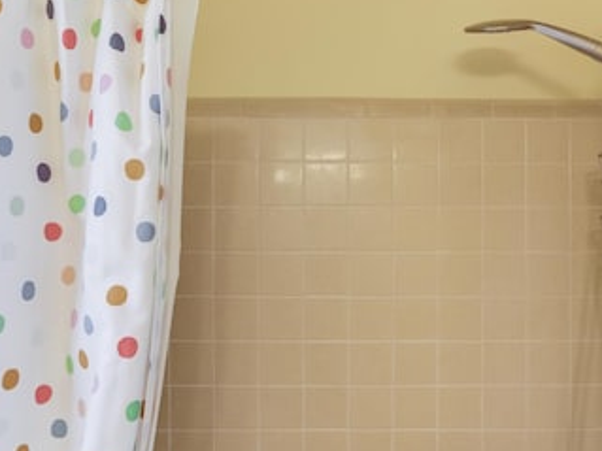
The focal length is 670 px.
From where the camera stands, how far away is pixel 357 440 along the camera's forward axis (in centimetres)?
178

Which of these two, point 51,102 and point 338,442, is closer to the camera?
point 51,102

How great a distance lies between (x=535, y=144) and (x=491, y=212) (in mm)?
216

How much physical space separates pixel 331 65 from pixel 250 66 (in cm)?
22

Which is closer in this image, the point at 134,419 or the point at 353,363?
the point at 134,419

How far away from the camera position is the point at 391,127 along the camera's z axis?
1.78 m

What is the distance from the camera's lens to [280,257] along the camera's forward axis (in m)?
1.79

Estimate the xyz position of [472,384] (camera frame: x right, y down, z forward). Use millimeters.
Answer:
(454, 417, 1770)

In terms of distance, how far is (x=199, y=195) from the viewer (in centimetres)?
179

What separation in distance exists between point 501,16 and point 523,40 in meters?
0.09

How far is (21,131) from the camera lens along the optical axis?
3.49 feet

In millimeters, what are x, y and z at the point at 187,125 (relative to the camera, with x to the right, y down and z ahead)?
(-297, -265, 1792)

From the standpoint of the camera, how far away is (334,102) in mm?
1792

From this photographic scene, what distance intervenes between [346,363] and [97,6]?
1.09 metres

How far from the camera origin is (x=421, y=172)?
70.1 inches

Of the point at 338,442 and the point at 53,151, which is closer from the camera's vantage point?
the point at 53,151

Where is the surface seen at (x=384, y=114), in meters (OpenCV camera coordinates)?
(0.22, -0.30, 1.78)

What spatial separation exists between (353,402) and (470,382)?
31 cm

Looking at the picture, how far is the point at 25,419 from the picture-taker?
108cm

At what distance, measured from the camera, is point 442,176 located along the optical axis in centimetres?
178

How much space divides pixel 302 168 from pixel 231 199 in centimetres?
21
